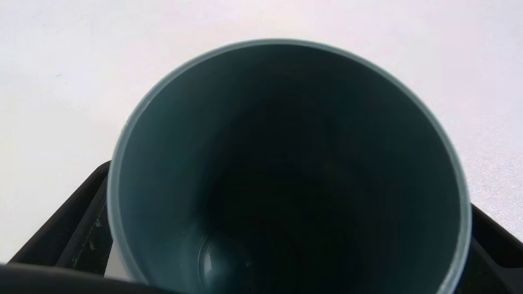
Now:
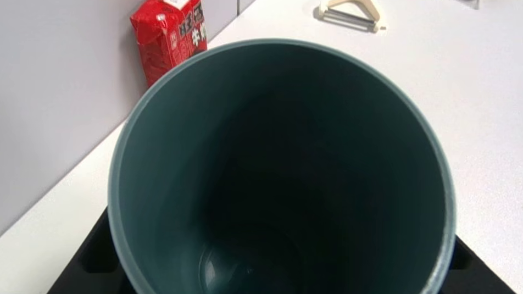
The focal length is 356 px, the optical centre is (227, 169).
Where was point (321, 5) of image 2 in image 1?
out of view
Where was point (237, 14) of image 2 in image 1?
out of view
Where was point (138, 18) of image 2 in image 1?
out of view
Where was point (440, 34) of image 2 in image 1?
out of view
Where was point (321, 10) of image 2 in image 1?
out of view
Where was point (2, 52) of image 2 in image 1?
out of view
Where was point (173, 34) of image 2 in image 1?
out of view
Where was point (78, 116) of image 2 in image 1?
out of view
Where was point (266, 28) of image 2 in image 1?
out of view
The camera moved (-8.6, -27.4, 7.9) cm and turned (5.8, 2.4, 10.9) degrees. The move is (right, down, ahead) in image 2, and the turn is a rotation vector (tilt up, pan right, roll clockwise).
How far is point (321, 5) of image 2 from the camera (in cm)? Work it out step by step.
Match in image 1: out of view, so can't triangulate
Estimated depth ≈ 36.4 cm
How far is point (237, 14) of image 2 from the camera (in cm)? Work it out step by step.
Match in image 1: out of view, so can't triangulate
Estimated depth ≈ 37.6 cm
